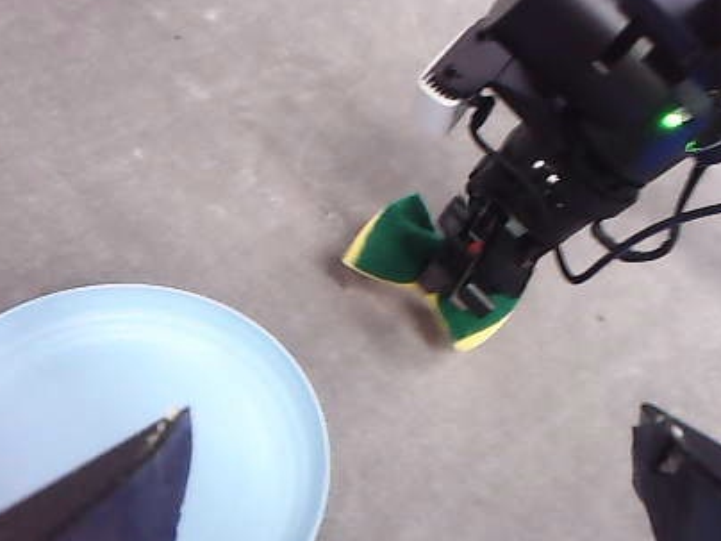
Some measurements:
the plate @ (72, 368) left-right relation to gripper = Left
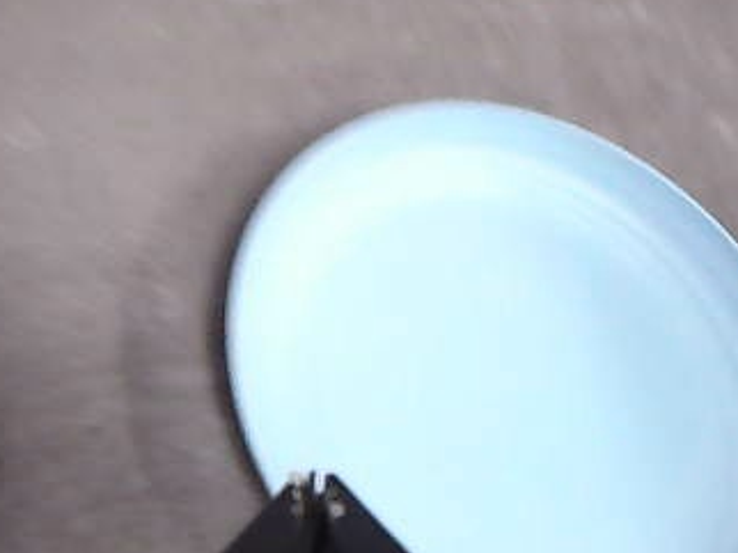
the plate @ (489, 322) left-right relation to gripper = Right
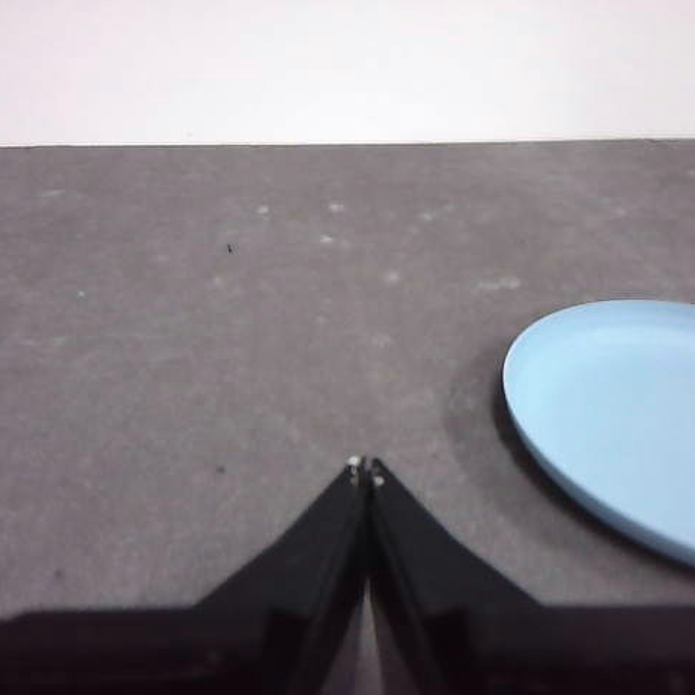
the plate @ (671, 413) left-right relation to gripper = Right
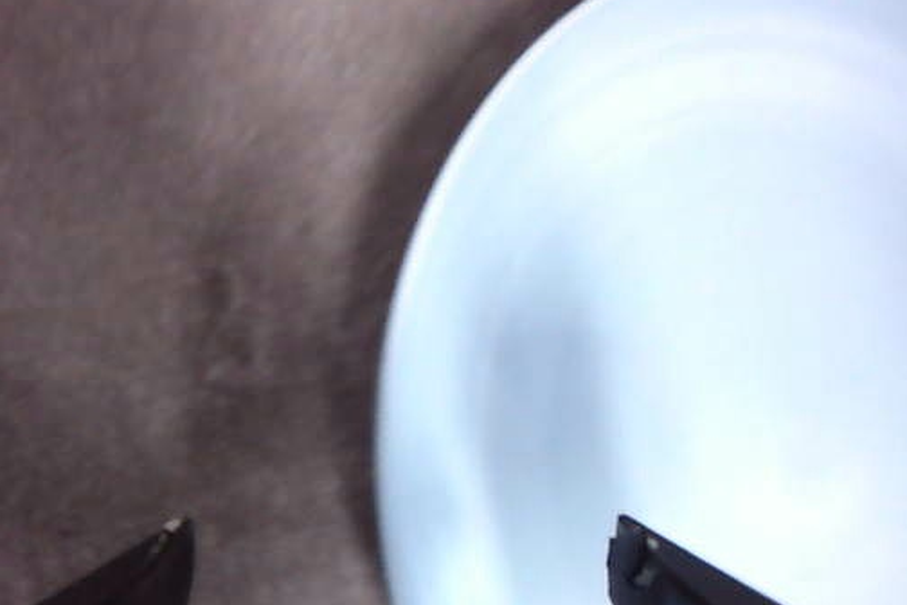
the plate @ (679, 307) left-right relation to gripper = Right
